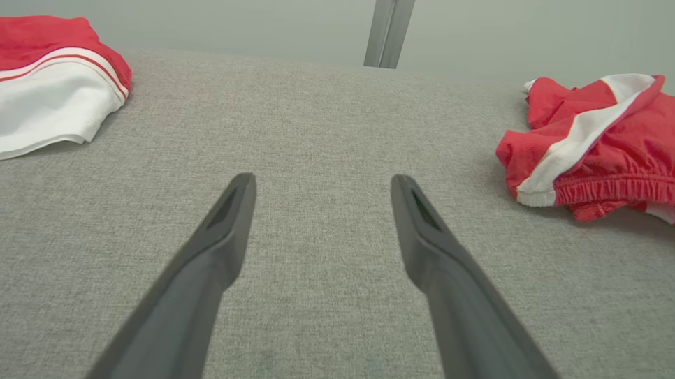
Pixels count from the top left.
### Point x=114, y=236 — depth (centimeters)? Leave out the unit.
18.5

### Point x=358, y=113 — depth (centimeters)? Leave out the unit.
31.8

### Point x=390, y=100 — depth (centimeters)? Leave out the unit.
34.7

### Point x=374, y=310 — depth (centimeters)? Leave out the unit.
18.2

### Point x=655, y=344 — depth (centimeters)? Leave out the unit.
19.6

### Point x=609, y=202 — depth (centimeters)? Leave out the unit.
23.3

